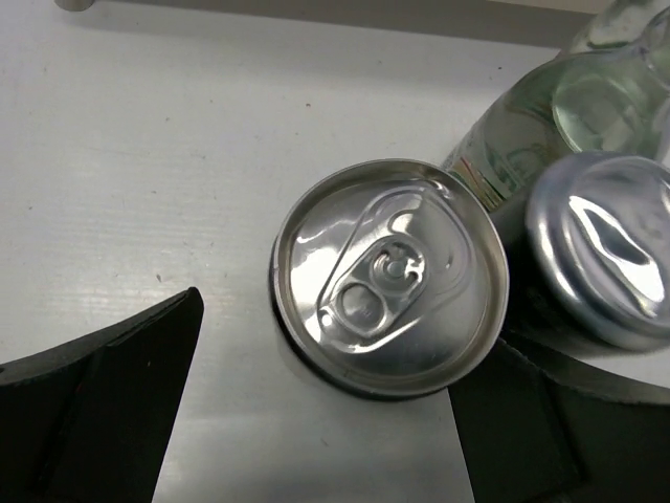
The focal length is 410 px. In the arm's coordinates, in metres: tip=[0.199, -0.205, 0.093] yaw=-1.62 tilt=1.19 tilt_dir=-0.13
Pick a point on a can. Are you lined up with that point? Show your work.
Can: at (389, 278)
Where the gripper would land if lowered vertically: (317, 302)
Error right in the picture ≈ 0.006 m
Error up in the picture ≈ -0.006 m (measured in the arm's xy plane; from this camera angle, the point appears above the landing spot)
Picture right, in the arm's axes = (cos(yaw), sin(yaw)) = (cos(-1.62), sin(-1.62)) = (-0.049, -0.999)
Picture up, in the arm's axes = (-sin(yaw), cos(yaw)) = (0.999, -0.049)
Move = error right * picture right + error up * picture up = 0.006 * (-0.049, -0.999) + (-0.006) * (0.999, -0.049) = (-0.006, -0.006) m
Goal = tip + move = (0.199, -0.205) + (-0.006, -0.006) = (0.193, -0.211) m
Distance to move = sqrt((-0.006)^2 + (-0.006)^2) = 0.008 m
Lined up (within 0.02 m)? 0.008 < 0.02, so yes
